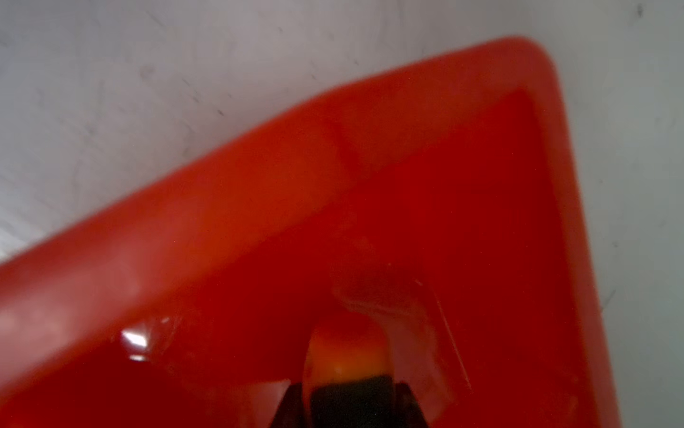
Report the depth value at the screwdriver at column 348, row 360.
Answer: ~7.6 centimetres
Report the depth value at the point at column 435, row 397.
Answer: ~13.1 centimetres
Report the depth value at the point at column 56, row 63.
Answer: ~7.5 centimetres
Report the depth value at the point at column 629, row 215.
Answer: ~15.3 centimetres
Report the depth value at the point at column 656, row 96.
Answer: ~14.5 centimetres
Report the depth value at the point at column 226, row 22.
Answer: ~8.4 centimetres
